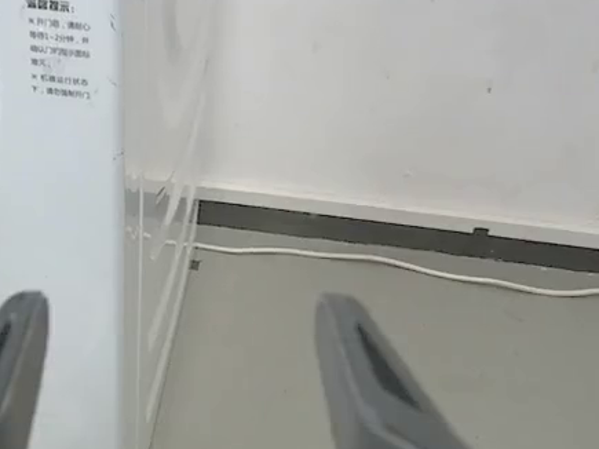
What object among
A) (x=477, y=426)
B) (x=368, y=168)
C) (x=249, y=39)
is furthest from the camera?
(x=368, y=168)

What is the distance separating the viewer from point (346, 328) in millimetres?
106

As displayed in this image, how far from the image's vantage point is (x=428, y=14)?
83.2 centimetres

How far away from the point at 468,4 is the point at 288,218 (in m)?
0.343

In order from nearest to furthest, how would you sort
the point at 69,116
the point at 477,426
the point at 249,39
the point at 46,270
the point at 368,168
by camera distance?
the point at 69,116
the point at 46,270
the point at 477,426
the point at 249,39
the point at 368,168

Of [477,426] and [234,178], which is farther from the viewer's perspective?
[234,178]

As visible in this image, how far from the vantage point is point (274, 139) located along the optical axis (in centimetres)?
91.2

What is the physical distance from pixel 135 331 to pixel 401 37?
545mm

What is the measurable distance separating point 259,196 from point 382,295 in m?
0.213

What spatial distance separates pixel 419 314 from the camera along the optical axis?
91.4cm

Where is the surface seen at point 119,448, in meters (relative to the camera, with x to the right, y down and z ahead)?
(-0.131, 0.163, 0.471)

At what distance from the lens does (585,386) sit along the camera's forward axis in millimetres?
857

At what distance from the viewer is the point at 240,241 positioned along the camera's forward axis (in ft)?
3.202

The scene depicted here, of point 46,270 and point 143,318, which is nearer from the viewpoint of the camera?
point 46,270

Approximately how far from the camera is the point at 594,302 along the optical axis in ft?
3.247

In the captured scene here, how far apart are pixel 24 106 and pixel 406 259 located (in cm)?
73.3

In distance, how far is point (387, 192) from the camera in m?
0.959

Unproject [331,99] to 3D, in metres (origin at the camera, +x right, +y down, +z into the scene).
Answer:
(0.035, -0.157, 0.886)

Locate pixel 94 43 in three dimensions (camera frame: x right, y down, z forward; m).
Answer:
(-0.094, -0.084, 0.303)

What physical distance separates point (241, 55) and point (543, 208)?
450mm

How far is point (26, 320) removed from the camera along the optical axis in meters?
0.095

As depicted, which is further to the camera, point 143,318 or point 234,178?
point 234,178

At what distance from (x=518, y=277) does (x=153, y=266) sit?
0.634 metres
